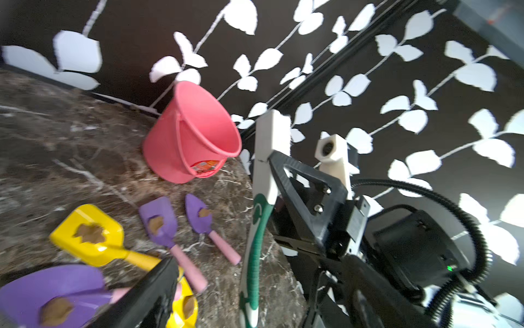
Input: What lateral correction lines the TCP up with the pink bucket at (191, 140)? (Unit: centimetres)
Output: From here, 13.7 centimetres to the left.
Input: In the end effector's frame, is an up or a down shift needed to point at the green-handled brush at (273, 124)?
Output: It's up.
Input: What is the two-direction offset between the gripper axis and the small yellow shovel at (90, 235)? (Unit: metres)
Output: Go 0.259 metres to the left and 0.139 metres down.
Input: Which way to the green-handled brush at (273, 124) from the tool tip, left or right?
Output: Hmm, right.
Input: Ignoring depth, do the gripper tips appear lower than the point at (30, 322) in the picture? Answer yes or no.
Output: No.
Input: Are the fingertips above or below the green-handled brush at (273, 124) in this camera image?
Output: In the camera image, the fingertips are below the green-handled brush at (273, 124).
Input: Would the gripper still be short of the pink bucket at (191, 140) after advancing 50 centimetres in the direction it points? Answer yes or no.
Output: No
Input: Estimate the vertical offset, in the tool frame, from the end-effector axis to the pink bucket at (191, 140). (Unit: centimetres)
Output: For the arm to point straight at the pink bucket at (191, 140), its up/down shift in gripper coordinates is 5.3 centimetres down.
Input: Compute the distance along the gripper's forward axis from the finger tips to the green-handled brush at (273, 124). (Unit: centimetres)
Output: 12.1 centimetres from the fingertips.
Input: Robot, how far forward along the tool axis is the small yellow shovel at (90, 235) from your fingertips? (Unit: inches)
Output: 5.6 inches along the approach axis.
